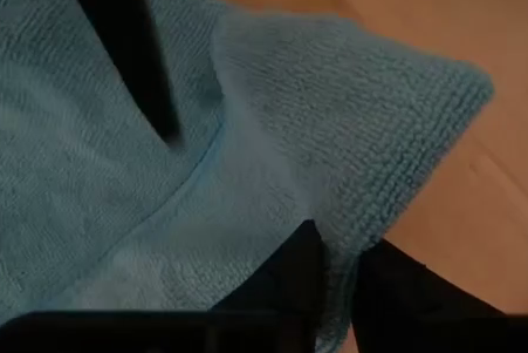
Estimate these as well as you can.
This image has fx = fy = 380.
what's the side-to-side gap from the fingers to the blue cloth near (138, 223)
Close to 8.0 cm to the left.

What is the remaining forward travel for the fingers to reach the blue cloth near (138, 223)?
The blue cloth near (138, 223) is 4.7 cm ahead.

